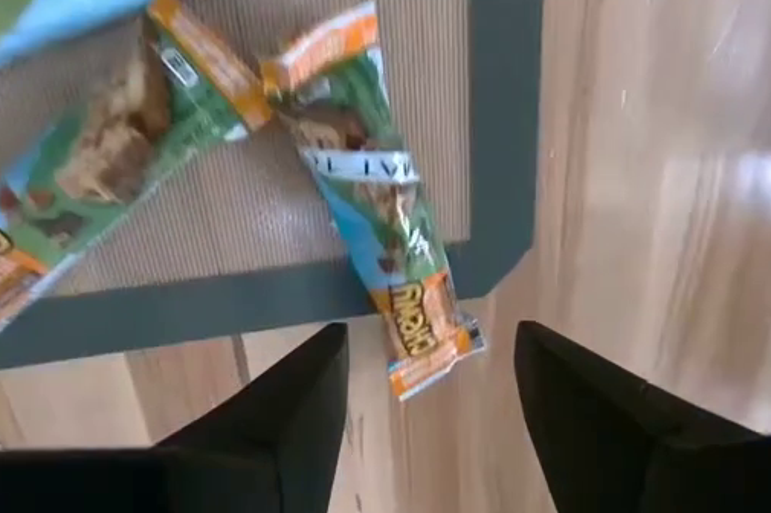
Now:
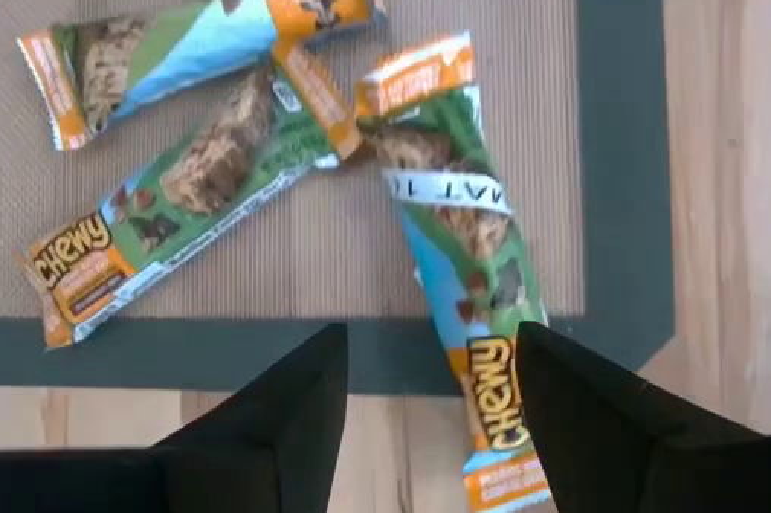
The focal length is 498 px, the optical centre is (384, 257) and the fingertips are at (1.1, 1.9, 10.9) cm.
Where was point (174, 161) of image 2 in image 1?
[66, 154]
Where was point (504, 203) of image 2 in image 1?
[413, 172]
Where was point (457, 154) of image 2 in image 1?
[370, 133]
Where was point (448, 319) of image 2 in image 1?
[370, 271]
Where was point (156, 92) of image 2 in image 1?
[3, 61]
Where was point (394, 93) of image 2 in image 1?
[303, 69]
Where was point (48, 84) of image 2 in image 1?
out of view
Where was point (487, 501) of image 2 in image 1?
[406, 386]
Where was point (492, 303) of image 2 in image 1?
[407, 258]
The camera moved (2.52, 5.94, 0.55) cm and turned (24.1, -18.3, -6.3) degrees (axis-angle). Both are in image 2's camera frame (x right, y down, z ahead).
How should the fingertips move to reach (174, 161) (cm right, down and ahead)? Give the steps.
Match in image 1: (66, 154)
Lens distortion: small
Without the rotation = (66, 154) rotated by (-24.1, 18.3, 6.3) degrees = (260, 346)
Parallax in y = 346 − 161 = 185 px
Pixels from centre = 346 − 257 = 89 px
Depth = (focal length × move down − pixels from centre × move ahead) / parallax = (498 × 5.94 − 89 × 0.55) / 185 = (2958.12 − 48.95) / 185 = 2909.17 / 185 = 15.7 cm
Right of the camera = (x − centre x) × depth / focal length = (174 − 384) × 15.7 / 498 = -6.6 cm
Down from the camera = (y − centre y) × depth / focal length = (161 − 257) × 15.7 / 498 = -3.0 cm
From the fingertips = (right, down, depth) − fingertips = (-6.6, -3.0, 15.7) − (1.1, 1.9, 10.9) = (-7.7, -4.9, 4.8) cm
If I closed now, would that point be between the fingertips? no
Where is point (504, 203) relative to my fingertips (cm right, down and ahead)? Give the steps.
Match in image 1: (413, 172)
Lens distortion: small
Without the rotation = (413, 172) rotated by (-24.1, 18.3, 6.3) degrees = (584, 402)
Parallax in y = 402 − 203 = 199 px
Pixels from centre = 402 − 257 = 145 px
Depth = (focal length × move down − pixels from centre × move ahead) / parallax = (498 × 5.94 − 145 × 0.55) / 199 = (2958.12 − 79.75) / 199 = 2878.37 / 199 = 14.5 cm
Right of the camera = (x − centre x) × depth / focal length = (504 − 384) × 14.5 / 498 = 3.5 cm
Down from the camera = (y − centre y) × depth / focal length = (203 − 257) × 14.5 / 498 = -1.6 cm
From the fingertips = (right, down, depth) − fingertips = (3.5, -1.6, 14.5) − (1.1, 1.9, 10.9) = (2.4, -3.5, 3.6) cm
If I closed now, would that point be between the fingertips? no
